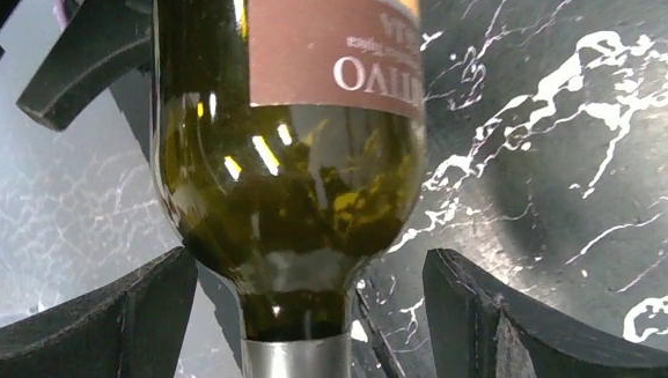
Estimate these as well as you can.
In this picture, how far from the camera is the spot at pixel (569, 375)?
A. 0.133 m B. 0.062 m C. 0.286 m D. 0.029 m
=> B
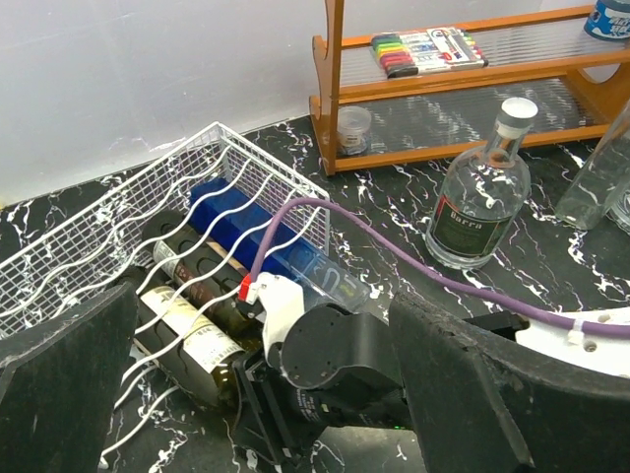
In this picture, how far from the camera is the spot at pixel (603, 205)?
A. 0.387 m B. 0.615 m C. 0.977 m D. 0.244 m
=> B
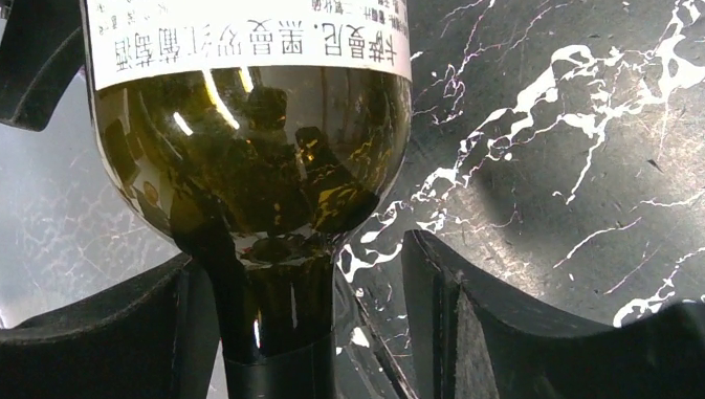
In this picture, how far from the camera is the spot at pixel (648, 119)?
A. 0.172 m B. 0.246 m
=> B
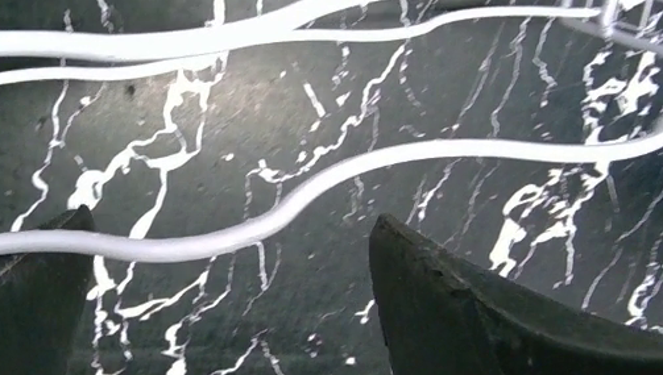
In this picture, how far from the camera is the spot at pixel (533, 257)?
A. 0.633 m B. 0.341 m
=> B
